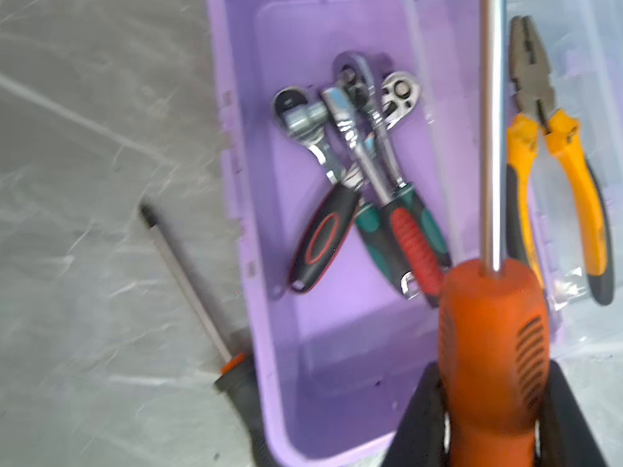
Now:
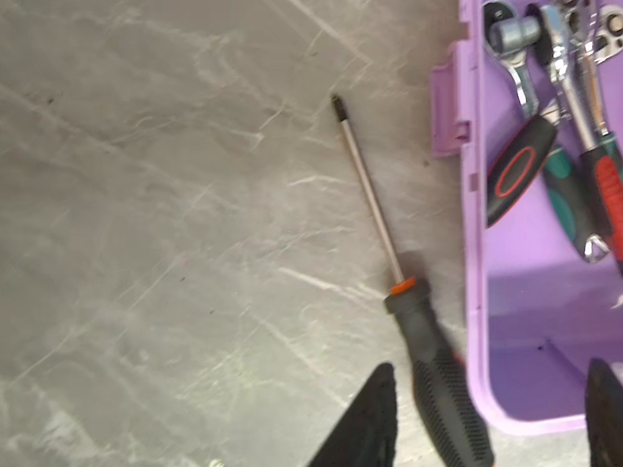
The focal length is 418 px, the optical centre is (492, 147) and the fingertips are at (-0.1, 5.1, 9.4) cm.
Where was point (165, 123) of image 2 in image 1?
out of view
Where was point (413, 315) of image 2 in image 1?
[241, 388]
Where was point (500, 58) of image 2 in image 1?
[297, 140]
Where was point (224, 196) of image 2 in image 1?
[37, 325]
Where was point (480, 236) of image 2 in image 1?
[276, 310]
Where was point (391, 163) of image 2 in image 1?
[211, 253]
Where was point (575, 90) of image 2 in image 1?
[369, 155]
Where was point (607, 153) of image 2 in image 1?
[405, 203]
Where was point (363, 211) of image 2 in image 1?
[186, 305]
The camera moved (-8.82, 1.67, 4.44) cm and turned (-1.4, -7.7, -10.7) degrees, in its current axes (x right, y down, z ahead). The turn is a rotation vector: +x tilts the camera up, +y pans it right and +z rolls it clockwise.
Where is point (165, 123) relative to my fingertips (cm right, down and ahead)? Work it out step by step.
In image 1: out of view, so can't triangulate
Depth ≈ 21.6 cm
Right of the camera = (x − centre x) × depth ÷ focal length = (165 − 492) × 21.6 ÷ 418 = -16.9 cm
Down from the camera = (y − centre y) × depth ÷ focal length = (123 − 147) × 21.6 ÷ 418 = -1.2 cm
From the fingertips = (right, down, depth) − fingertips = (-16.9, -1.2, 21.6) − (-0.1, 5.1, 9.4) = (-16.8, -6.3, 12.2) cm
Between the fingers? no
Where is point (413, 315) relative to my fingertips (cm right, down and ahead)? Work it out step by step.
In image 1: (241, 388)
Lens distortion: small
With the camera's turn undone = (241, 388) rotated by (1.4, 7.7, 10.7) degrees = (279, 317)
Parallax in x = 279 − 413 = -134 px
Pixels from centre = 279 − 492 = -213 px
Depth = (focal length × move right − pixels from centre × move ahead) ÷ parallax = (418 × (-8.82) − (-213) × 4.44) ÷ (-134) = (-3686.76 − (-945.72)) ÷ (-134) = -2741.04 ÷ (-134) = 20.5 cm
Right of the camera ≈ -3.8 cm
Down from the camera ≈ 7.7 cm
From the fingertips = (right, down, depth) − fingertips = (-3.8, 7.7, 20.5) − (-0.1, 5.1, 9.4) = (-3.7, 2.6, 11.1) cm
Between the fingers? no
